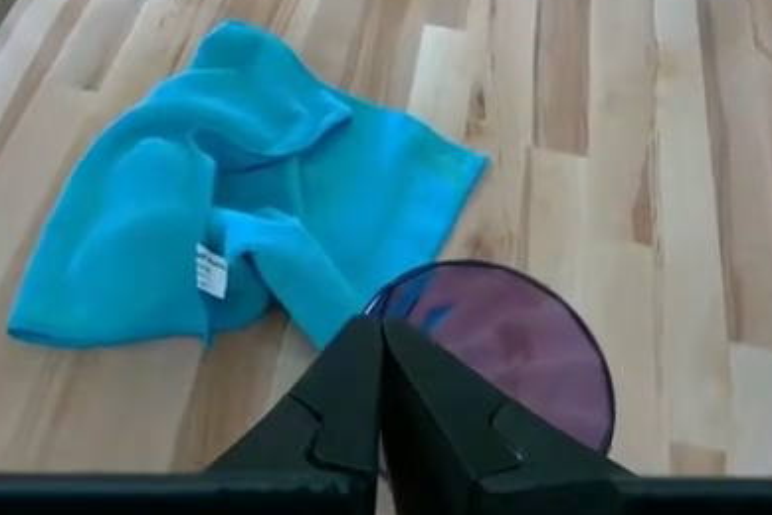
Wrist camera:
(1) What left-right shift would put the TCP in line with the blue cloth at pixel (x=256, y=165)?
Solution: Looks like 5.8 cm to the left.
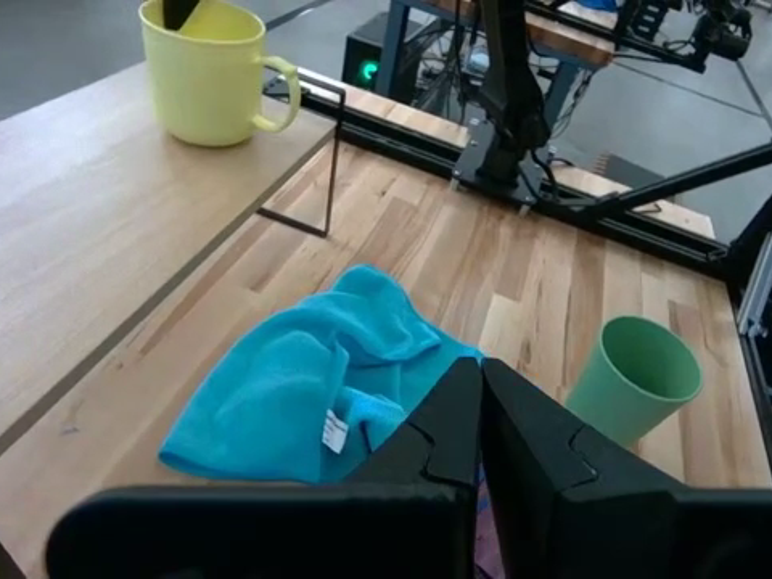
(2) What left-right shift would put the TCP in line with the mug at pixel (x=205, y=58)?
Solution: Looks like 17.7 cm to the left.
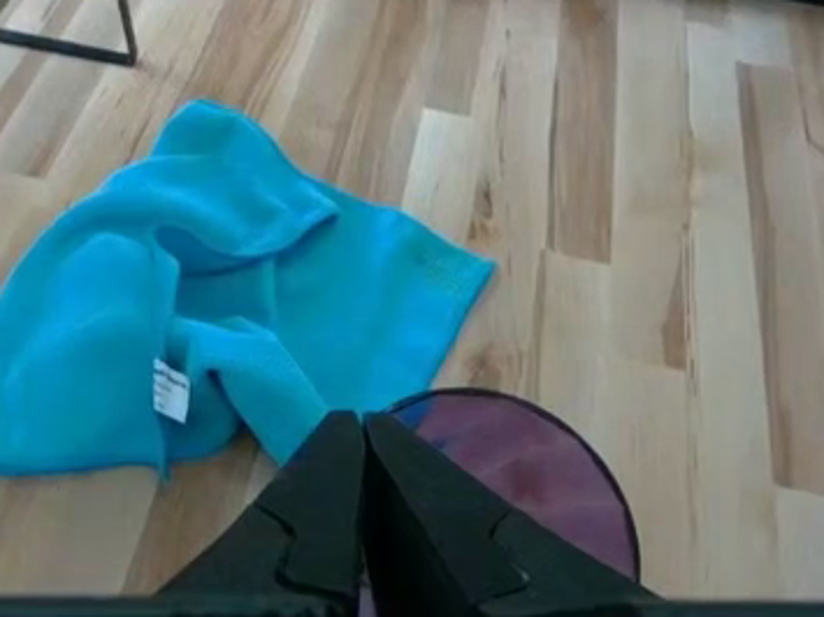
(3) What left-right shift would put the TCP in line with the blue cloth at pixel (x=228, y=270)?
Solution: Looks like 5.2 cm to the left.
